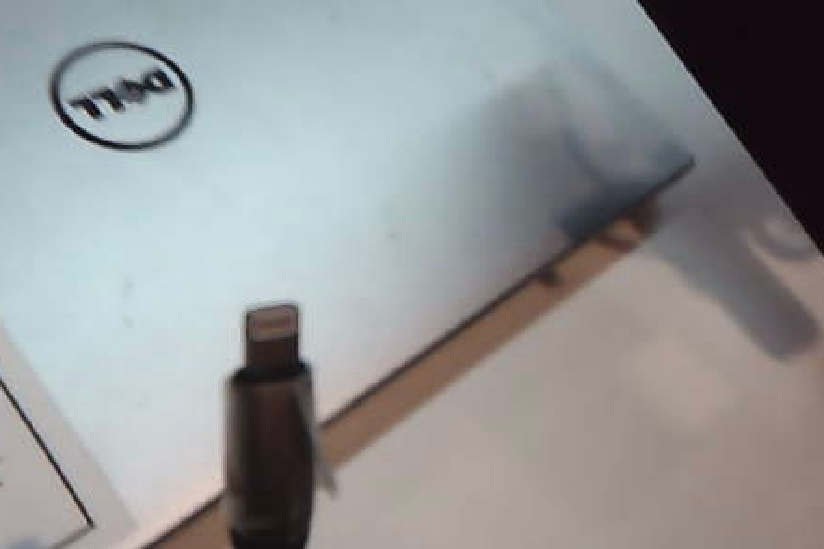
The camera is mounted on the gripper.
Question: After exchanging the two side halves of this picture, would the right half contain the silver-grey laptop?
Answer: yes

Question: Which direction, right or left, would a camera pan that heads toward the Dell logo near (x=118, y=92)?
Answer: left

